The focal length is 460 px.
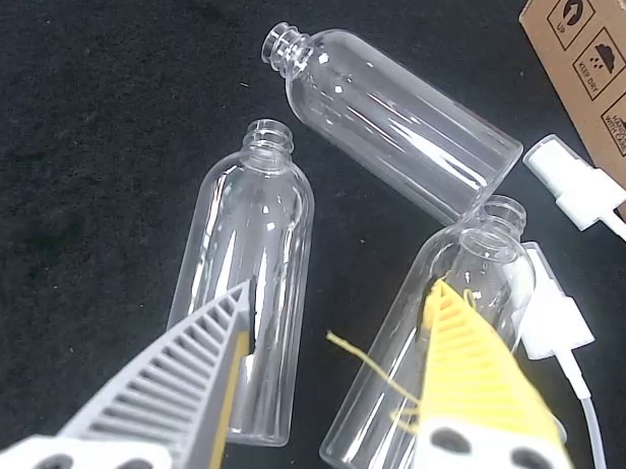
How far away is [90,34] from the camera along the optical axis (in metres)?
0.225

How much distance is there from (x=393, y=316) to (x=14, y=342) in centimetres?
13.9

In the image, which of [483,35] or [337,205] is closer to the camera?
[337,205]

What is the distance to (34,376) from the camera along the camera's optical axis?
16.0 centimetres

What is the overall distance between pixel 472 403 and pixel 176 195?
0.479 feet

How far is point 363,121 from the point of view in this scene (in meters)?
0.185

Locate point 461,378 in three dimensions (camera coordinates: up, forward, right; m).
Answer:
(-0.030, 0.097, 0.031)

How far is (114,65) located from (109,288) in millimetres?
111

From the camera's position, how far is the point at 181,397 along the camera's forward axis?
89mm

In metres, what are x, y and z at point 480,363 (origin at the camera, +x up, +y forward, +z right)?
(-0.028, 0.101, 0.036)

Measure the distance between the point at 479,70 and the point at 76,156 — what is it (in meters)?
0.202

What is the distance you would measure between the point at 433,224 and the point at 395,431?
88mm

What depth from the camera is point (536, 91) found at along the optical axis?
0.244 m

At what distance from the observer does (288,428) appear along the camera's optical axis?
0.515 ft

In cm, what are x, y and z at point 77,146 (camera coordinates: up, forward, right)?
(3.8, 19.9, -10.2)

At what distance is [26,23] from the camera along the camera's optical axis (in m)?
0.223

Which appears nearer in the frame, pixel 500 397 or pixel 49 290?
pixel 500 397

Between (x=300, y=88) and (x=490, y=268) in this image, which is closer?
(x=490, y=268)

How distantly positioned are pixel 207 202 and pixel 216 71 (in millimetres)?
81

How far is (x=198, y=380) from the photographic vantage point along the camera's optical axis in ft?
0.308

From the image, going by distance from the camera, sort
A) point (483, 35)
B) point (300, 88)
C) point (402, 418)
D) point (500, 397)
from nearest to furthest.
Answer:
point (500, 397) < point (402, 418) < point (300, 88) < point (483, 35)

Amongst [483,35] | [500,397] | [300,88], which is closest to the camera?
[500,397]

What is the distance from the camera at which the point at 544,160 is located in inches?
8.31
